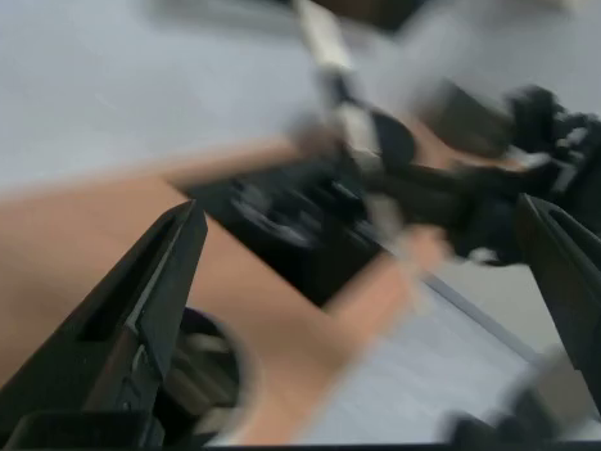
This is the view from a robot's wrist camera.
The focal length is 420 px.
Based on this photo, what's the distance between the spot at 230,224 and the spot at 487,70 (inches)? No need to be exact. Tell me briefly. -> Best guess: 54 inches.
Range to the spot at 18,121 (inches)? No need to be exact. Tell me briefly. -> Maybe 25 inches.
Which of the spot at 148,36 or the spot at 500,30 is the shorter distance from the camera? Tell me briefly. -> Pretty sure it's the spot at 148,36.
